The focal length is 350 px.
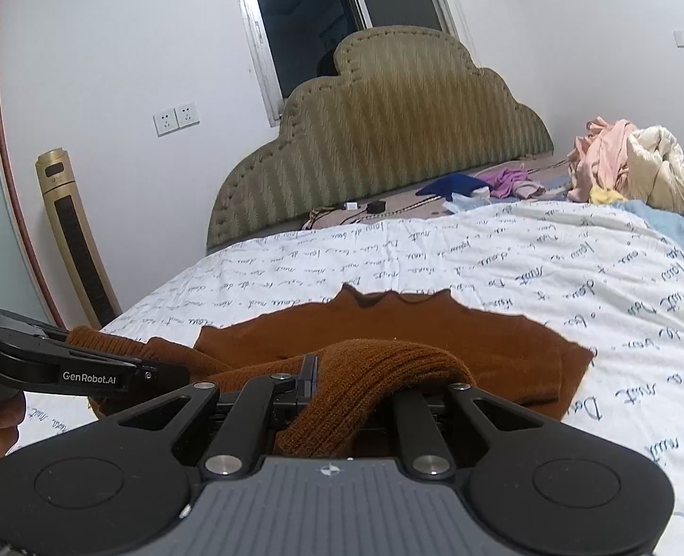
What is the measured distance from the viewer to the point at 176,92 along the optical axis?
1.165m

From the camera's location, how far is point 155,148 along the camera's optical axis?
3.898 ft

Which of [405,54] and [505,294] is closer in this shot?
[505,294]

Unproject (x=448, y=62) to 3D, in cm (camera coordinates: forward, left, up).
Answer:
(155.9, -57.2, 113.4)

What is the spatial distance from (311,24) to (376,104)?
1.762 feet

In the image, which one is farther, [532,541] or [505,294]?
[505,294]

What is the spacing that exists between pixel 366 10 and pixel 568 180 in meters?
1.243

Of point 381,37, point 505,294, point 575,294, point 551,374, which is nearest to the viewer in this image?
point 551,374

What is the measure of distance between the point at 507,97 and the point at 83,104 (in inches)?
87.32

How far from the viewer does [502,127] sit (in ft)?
5.895

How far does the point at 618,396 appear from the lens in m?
0.227

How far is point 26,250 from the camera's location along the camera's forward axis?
1011 millimetres

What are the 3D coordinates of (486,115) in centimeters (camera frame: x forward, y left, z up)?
(172.9, -82.6, 91.8)

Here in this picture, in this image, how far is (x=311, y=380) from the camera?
0.097m

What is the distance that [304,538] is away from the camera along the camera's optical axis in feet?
0.130

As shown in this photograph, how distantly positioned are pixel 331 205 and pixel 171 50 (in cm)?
98.5

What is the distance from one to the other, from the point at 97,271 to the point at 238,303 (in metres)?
0.785

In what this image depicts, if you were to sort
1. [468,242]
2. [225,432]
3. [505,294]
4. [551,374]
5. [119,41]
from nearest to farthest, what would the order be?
[225,432] < [551,374] < [505,294] < [468,242] < [119,41]

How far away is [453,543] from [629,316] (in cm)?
40.1

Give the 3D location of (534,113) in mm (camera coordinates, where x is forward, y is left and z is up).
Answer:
(1904, -1286, 1087)

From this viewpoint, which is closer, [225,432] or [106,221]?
[225,432]

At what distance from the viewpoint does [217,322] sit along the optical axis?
0.546 metres

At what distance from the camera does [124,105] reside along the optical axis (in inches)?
42.89
